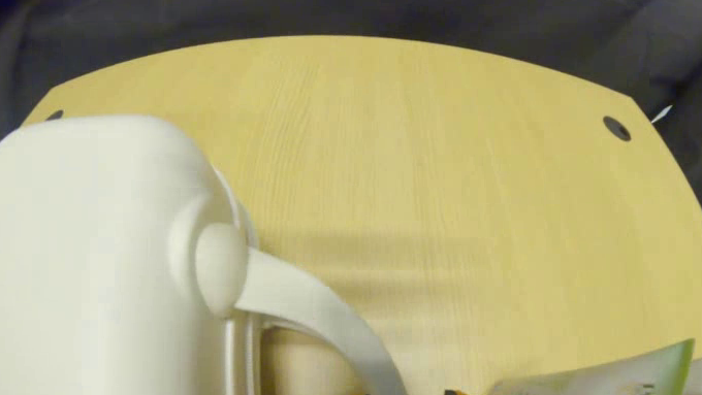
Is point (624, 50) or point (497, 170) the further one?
point (624, 50)

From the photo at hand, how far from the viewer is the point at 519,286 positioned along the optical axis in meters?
0.252

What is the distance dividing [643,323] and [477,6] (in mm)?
717

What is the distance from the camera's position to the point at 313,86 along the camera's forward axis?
0.406 metres

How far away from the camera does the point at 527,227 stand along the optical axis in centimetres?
29.1

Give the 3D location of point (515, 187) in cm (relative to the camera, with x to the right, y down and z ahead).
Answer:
(17.6, -1.8, 32.2)

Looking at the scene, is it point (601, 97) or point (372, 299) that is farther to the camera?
point (601, 97)

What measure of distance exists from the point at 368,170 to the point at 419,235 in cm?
9.2

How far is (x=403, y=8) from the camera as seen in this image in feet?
1.923

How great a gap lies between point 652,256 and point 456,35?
2.062ft

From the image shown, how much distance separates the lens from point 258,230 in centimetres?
27.9

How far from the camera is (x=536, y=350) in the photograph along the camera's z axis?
21.5 cm

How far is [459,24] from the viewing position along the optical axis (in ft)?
1.976

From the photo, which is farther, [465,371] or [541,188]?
[541,188]

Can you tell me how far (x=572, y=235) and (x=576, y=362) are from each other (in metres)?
0.154

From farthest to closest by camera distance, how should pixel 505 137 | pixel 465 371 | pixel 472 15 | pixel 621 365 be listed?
pixel 472 15 > pixel 505 137 > pixel 465 371 > pixel 621 365

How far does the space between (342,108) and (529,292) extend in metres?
0.304

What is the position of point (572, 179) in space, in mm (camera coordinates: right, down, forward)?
(267, -35, 336)

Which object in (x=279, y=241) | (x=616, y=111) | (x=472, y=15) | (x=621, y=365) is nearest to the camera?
(x=621, y=365)

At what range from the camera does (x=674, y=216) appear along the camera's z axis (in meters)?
0.316

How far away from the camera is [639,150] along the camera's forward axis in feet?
1.300

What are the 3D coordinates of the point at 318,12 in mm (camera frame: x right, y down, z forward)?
(-92, -459, 605)

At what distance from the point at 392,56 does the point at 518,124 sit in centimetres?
22.4
